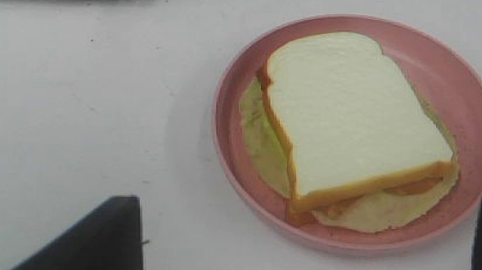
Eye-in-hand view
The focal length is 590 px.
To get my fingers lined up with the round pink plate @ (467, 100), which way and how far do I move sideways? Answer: 5.0 inches to the right
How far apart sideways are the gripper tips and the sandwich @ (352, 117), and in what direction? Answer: 1.3 inches to the right
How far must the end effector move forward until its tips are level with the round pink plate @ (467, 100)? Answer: roughly 12.2 inches
